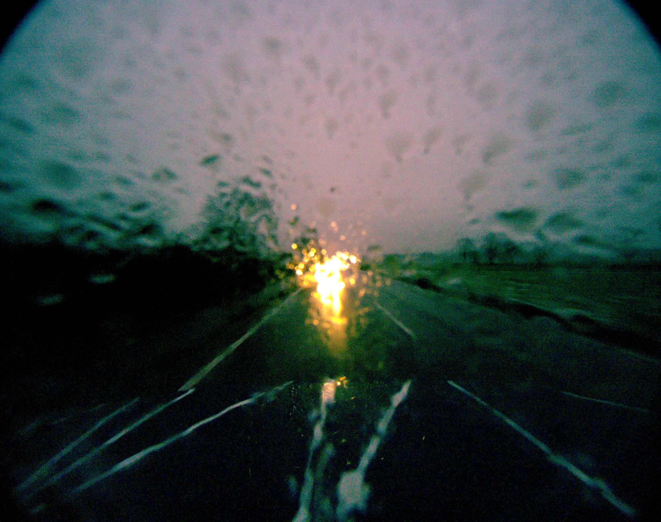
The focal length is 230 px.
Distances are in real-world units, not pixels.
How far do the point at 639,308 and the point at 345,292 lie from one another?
594 inches

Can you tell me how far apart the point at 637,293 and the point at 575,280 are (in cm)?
1184

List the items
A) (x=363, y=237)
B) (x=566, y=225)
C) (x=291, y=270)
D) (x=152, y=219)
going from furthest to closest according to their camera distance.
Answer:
(x=291, y=270), (x=152, y=219), (x=363, y=237), (x=566, y=225)

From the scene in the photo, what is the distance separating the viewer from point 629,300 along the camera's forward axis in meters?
14.3

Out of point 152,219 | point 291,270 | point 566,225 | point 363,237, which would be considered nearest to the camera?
point 566,225

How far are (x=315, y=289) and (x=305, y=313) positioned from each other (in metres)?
6.02

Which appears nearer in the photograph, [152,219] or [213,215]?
[152,219]

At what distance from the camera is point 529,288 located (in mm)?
20026

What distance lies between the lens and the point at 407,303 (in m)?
9.03

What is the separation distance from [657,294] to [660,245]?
2595cm

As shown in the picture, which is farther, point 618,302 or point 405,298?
point 618,302

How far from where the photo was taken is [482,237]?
2.18m

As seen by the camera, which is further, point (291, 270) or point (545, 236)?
point (291, 270)

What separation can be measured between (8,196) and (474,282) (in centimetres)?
4491

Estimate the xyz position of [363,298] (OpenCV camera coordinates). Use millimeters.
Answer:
(1360, 1520, 9992)

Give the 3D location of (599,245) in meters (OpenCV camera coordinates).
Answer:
(1.90, -0.13, 1.65)

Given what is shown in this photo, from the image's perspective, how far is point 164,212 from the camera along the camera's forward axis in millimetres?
9301

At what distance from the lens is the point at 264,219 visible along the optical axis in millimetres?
24240

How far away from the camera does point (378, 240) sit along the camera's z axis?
101 inches

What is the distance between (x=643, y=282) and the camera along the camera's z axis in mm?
25297

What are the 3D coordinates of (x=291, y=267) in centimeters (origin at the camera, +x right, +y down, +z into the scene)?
(-629, 67, 3624)

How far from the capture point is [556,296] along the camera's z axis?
15.9 m

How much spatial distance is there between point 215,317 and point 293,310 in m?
2.72
